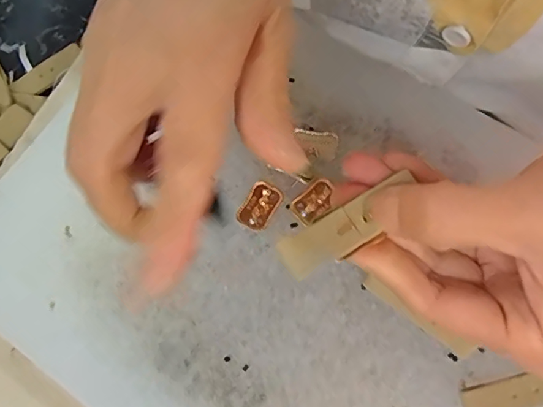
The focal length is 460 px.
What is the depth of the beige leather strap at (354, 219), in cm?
16.3
